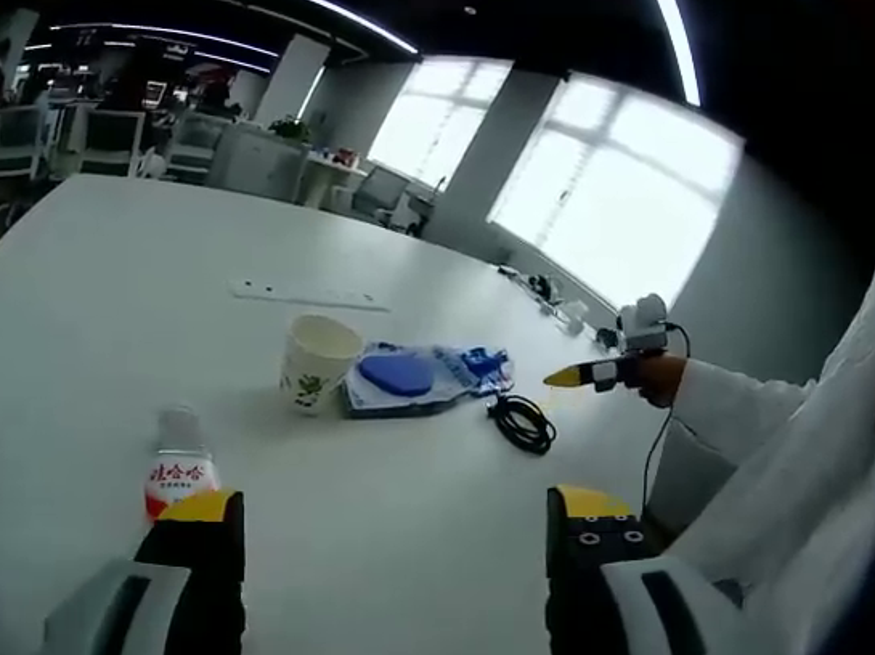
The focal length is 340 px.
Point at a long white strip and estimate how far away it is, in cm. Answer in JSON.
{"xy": [309, 296], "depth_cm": 52.7}
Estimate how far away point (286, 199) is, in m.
1.46
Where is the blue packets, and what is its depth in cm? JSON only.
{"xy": [410, 378], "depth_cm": 43.4}
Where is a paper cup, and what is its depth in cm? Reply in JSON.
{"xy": [317, 363], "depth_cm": 28.4}
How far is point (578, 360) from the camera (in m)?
0.98
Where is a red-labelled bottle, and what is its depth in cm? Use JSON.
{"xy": [182, 474], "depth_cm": 16.0}
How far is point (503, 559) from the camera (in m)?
0.27
